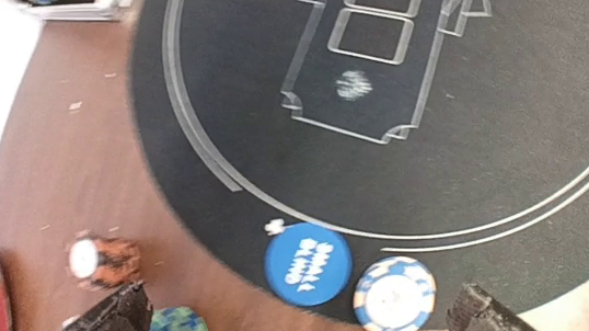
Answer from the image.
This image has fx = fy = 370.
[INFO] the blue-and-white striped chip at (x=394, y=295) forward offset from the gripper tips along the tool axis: 5.7 cm
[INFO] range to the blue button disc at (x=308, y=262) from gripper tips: 11.0 cm
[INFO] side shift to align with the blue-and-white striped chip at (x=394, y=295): right by 5.0 cm
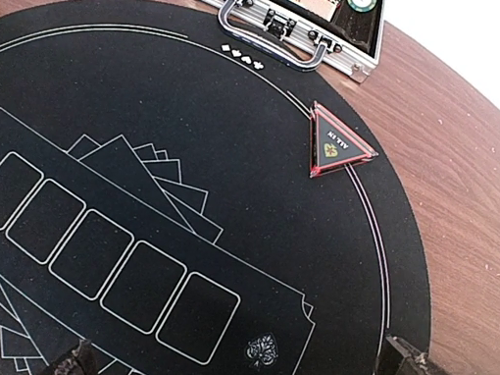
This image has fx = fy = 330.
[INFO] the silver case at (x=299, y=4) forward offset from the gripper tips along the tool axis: 29.1 cm
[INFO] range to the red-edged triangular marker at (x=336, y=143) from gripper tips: 20.0 cm
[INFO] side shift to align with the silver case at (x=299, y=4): right by 6.4 cm
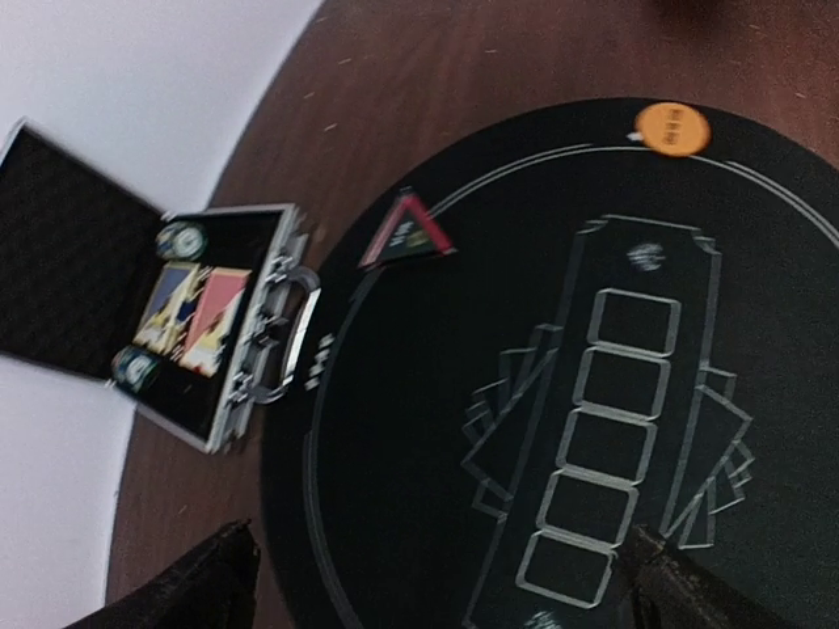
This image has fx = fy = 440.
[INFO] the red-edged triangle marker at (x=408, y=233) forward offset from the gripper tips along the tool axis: 24.5 cm
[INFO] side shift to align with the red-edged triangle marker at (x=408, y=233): left by 2.0 cm
